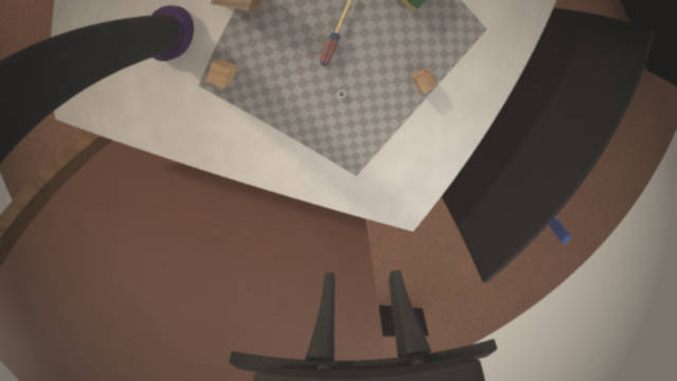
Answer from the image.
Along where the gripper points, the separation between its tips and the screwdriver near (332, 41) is 27.5 cm.
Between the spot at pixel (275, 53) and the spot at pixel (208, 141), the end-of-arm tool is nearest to the spot at pixel (275, 53).
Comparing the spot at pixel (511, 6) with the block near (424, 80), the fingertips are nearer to the block near (424, 80).
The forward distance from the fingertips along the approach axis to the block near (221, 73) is 25.5 cm.
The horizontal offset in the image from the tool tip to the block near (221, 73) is 17.5 cm to the left.
